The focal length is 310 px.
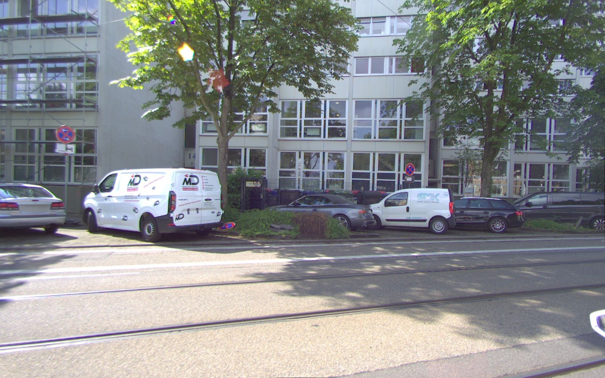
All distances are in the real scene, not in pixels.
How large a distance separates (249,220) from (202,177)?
2123 millimetres

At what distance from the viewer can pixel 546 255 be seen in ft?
24.7

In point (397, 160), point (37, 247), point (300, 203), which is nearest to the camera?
point (37, 247)

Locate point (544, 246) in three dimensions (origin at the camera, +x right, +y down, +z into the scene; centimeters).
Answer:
(695, 153, 897)

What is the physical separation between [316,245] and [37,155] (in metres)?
16.9

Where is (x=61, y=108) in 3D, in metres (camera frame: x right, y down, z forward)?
(-12.71, -4.15, 16.18)

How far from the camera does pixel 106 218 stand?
9.17 meters

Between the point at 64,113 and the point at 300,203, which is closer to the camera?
the point at 300,203

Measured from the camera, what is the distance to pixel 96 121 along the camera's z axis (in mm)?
15889

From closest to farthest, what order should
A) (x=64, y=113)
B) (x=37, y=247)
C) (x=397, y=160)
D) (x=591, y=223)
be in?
1. (x=37, y=247)
2. (x=591, y=223)
3. (x=64, y=113)
4. (x=397, y=160)

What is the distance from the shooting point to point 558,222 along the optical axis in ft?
46.4

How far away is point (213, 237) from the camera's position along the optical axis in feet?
29.6

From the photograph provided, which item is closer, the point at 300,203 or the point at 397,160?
the point at 300,203

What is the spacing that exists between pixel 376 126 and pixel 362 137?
124cm

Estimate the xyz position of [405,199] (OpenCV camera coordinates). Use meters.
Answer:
(3.93, 0.31, 12.19)

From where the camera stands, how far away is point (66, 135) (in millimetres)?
11180

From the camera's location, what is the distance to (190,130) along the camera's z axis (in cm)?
2639

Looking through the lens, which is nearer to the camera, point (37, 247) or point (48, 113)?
point (37, 247)

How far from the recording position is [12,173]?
16.8 m

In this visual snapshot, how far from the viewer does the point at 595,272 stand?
5.99 metres

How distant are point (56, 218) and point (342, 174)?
56.9ft

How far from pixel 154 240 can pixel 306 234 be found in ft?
13.8

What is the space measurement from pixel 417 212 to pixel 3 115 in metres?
21.5
